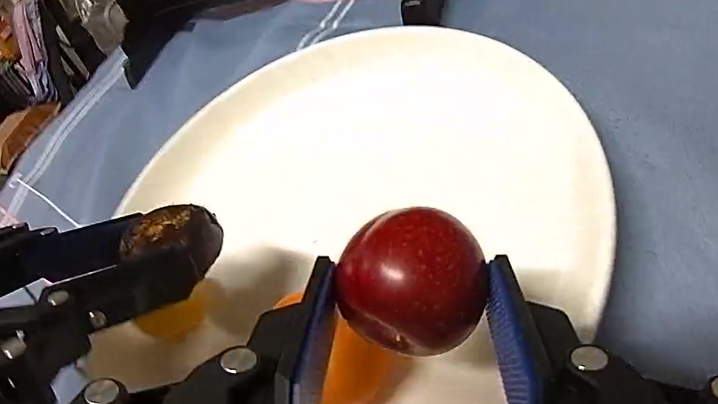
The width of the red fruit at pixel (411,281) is 3.6 centimetres.
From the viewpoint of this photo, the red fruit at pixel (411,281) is 10.1 centimetres away.
